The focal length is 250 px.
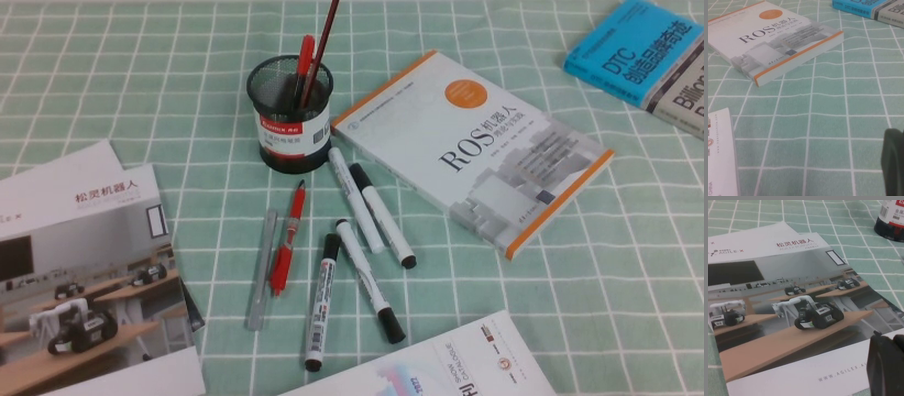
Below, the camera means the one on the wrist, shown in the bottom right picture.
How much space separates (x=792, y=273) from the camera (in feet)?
1.291

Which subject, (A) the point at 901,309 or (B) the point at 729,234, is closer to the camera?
(A) the point at 901,309

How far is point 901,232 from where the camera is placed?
1.645 feet

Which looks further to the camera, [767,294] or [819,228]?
[819,228]

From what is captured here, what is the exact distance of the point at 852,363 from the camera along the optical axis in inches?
10.62

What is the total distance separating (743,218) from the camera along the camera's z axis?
0.536m

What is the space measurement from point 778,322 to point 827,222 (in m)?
0.331

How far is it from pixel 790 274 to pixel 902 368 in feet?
1.050

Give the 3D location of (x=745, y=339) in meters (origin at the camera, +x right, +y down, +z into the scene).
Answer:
(-0.069, 0.047, 0.283)

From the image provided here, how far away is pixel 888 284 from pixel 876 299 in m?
0.050

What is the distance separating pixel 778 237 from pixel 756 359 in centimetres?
28.6

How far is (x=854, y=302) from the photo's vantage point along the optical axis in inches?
13.87

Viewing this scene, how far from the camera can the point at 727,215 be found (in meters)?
0.544

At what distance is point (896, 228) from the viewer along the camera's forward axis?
1.639 feet

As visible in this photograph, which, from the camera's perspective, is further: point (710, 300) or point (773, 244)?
point (773, 244)

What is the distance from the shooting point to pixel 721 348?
0.270 meters

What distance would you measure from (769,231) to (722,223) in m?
0.100

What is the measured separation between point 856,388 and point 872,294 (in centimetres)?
16.3

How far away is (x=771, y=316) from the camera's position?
0.315 meters

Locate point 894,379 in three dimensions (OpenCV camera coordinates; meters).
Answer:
(0.026, 0.024, 0.074)

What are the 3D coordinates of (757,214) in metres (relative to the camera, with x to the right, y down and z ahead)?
(-0.110, -0.188, 0.561)
